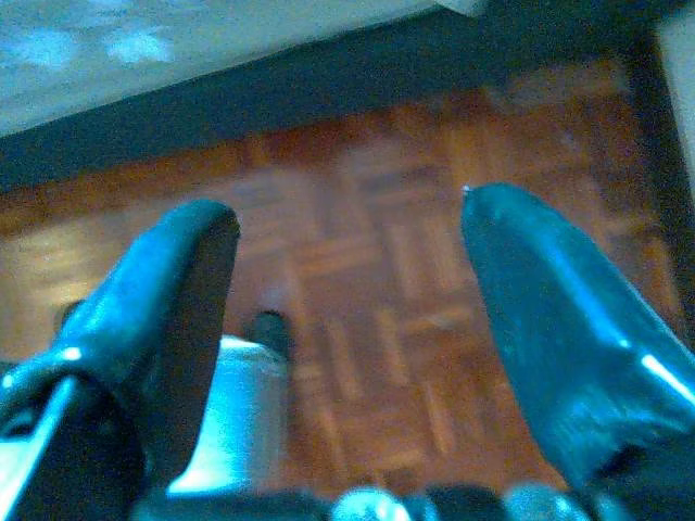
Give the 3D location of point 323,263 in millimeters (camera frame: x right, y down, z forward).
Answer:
(-31, 10, 661)

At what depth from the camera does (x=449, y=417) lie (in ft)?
2.240

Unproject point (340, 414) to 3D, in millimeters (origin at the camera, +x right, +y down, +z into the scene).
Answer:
(-5, 243, 672)

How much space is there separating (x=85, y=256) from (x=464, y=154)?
58.7cm

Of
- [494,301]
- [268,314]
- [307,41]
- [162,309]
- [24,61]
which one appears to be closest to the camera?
[162,309]

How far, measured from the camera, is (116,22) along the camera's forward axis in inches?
12.40

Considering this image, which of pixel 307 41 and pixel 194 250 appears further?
pixel 307 41

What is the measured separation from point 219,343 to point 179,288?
2.5 cm

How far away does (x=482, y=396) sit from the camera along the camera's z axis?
0.687 metres

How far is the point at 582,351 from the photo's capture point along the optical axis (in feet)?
0.195

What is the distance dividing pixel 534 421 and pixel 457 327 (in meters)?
0.631

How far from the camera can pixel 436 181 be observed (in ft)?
2.188

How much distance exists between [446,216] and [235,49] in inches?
15.85

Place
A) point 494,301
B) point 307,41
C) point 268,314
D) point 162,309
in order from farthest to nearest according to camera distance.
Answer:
point 268,314
point 307,41
point 494,301
point 162,309

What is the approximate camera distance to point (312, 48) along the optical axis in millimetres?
412

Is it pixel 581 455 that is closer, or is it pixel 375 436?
pixel 581 455

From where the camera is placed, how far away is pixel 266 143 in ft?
2.121

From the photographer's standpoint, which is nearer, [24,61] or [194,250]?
[194,250]

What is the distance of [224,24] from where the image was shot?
0.341 metres

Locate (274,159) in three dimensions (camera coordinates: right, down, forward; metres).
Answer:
(-0.103, -0.145, 0.648)

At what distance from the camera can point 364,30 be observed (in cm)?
40.5

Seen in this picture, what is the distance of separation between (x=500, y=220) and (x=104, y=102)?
1.470ft

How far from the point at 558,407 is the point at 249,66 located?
16.71 inches
